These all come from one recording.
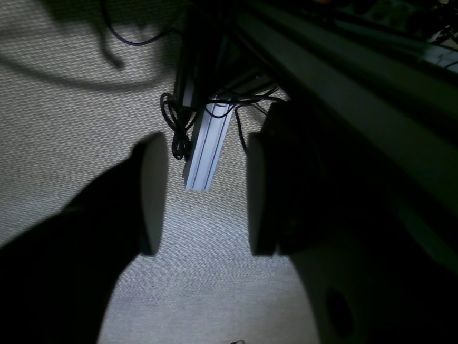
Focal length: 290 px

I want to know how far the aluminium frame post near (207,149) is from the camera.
I'd say 54.9 cm.

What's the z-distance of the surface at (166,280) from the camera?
Close to 90.9 cm.

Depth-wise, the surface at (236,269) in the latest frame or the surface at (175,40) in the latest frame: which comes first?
Pretty sure it's the surface at (175,40) in the latest frame.

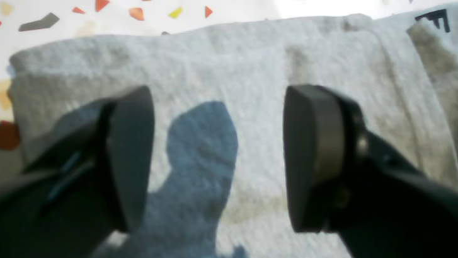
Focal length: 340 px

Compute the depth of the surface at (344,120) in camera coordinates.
8.5 cm.

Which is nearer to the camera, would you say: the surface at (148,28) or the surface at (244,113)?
The surface at (244,113), I think.

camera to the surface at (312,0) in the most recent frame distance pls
23.7 cm.

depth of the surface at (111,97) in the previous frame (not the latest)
Estimated at 56.3 cm.

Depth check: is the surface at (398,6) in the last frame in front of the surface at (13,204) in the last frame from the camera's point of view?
no

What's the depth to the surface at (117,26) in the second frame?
The depth is 18.9 cm.

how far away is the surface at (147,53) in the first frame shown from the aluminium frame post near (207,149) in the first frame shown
Somewhere around 21.0 cm.

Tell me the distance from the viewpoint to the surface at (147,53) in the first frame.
I'd say 52.6 cm.

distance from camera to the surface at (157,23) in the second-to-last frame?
50.1 cm from the camera.

